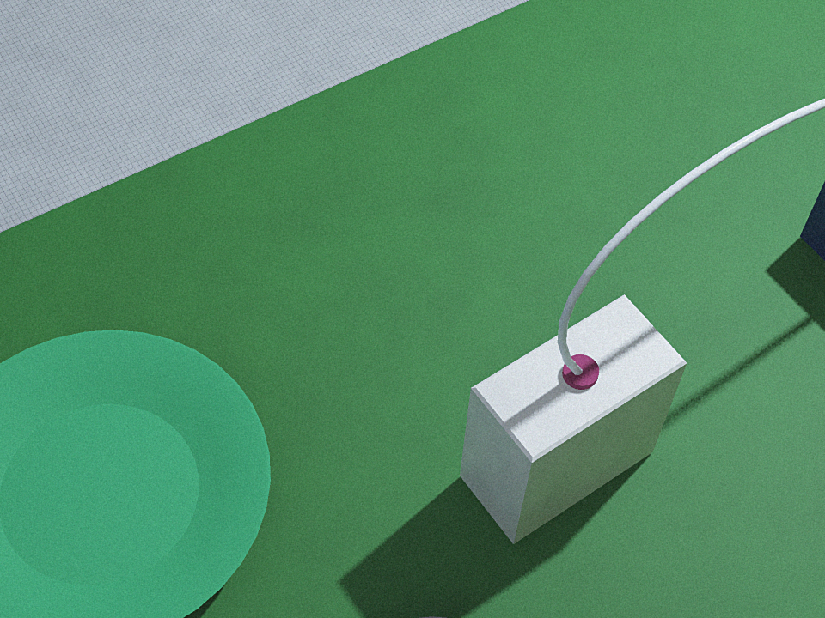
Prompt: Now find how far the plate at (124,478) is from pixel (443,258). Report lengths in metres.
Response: I'd say 0.285 m.

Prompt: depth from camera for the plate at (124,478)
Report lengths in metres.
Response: Maybe 0.937 m.

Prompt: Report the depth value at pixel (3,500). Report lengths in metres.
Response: Approximately 0.926 m.

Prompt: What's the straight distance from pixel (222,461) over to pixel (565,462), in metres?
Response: Close to 0.236 m.

